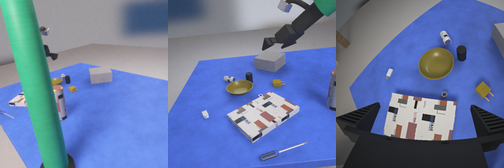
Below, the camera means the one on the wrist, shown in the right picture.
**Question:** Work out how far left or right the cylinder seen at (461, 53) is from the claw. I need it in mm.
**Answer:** Right by 88 mm.

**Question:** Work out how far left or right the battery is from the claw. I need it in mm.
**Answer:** Right by 49 mm.

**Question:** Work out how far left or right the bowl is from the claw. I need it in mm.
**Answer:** Right by 17 mm.

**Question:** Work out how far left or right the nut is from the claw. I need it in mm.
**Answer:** Right by 36 mm.

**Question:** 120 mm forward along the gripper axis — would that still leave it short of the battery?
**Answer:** Yes.

